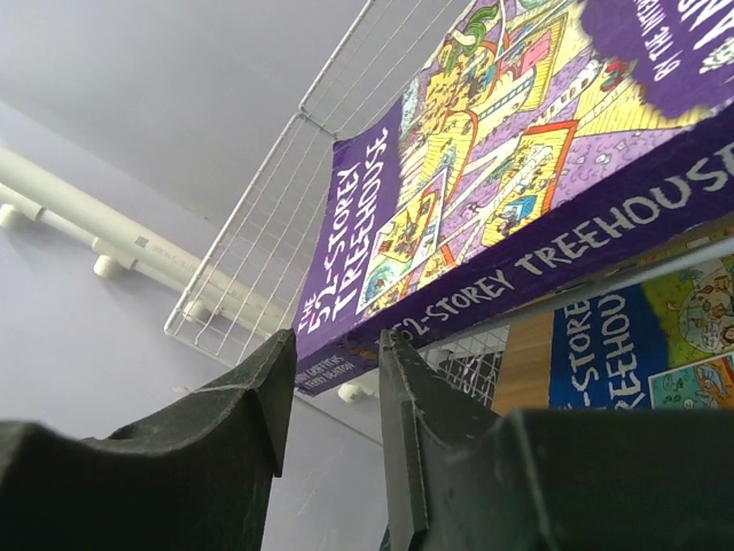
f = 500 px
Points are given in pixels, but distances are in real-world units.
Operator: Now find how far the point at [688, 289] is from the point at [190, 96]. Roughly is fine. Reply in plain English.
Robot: The Euclidean distance from the point at [190, 96] to the point at [688, 289] measures 566 mm.
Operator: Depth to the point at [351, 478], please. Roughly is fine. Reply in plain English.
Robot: The z-distance from the camera to the point at [351, 478] is 863 mm.
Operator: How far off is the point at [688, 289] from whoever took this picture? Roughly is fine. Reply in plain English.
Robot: As far as I can tell, the point at [688, 289] is 238 mm from the camera.
